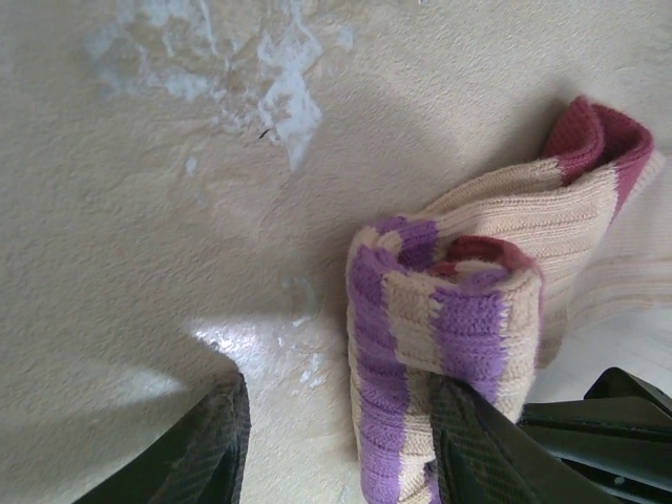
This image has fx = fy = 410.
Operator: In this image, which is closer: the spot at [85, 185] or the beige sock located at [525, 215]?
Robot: The spot at [85, 185].
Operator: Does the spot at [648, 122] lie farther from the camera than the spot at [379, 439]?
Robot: Yes.
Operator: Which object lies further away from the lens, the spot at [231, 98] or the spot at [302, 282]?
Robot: The spot at [302, 282].
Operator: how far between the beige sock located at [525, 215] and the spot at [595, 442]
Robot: 6.8 centimetres.
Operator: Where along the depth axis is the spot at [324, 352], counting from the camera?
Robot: 10.8 centimetres.
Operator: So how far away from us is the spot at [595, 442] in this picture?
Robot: 11.4 centimetres.
